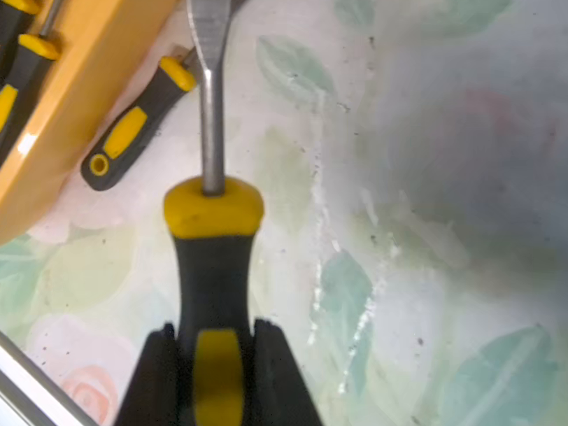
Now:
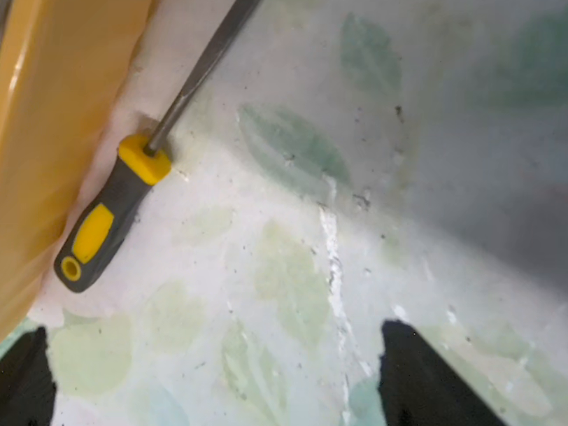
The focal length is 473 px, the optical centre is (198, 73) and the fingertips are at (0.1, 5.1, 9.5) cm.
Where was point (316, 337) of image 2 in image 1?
[299, 223]
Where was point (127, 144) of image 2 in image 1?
[167, 59]
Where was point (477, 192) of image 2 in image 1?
[422, 97]
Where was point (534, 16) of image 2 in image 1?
out of view
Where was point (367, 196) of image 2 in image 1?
[347, 104]
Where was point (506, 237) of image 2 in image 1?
[440, 129]
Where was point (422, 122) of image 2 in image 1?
[388, 48]
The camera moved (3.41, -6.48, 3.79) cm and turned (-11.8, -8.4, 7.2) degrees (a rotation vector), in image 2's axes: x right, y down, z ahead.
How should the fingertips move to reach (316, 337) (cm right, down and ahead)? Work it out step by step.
In image 1: (299, 223)
Lens distortion: small
Without the rotation = (299, 223) rotated by (11.8, 8.4, -7.2) degrees = (381, 107)
Shift in y = 107 - 337 = -230 px
Pixels from centre = 107 - 73 = 34 px
Depth = (focal length · move down - pixels from centre · move ahead) / shift = (473 · (-6.48) - 34 · 3.79) / (-230) = (-3065.04 - 128.86) / (-230) = -3193.9 / (-230) = 13.9 cm
Right of the camera ≈ 3.5 cm
Down from the camera ≈ 7.2 cm
Offset = (right, down, depth) - fingertips = (3.5, 7.2, 13.9) - (0.1, 5.1, 9.5) = (3.4, 2.1, 4.4) cm
Would closing now pinch that exact spot? no
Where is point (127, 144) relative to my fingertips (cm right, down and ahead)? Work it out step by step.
In image 1: (167, 59)
Lens distortion: small
Without the rotation = (167, 59) rotated by (11.8, 8.4, -7.2) degrees = (229, -41)
Shift in y = -41 - 144 = -185 px
Pixels from centre = -41 - 73 = -114 px
Depth = (focal length · move down - pixels from centre · move ahead) / shift = (473 · (-6.48) - (-114) · 3.79) / (-185) = (-3065.04 - (-432.06)) / (-185) = -2632.98 / (-185) = 14.2 cm
Right of the camera ≈ -2.1 cm
Down from the camera ≈ 2.0 cm
Offset = (right, down, depth) - fingertips = (-2.1, 2.0, 14.2) - (0.1, 5.1, 9.5) = (-2.2, -3.1, 4.7) cm
Would closing now pinch that exact spot? no
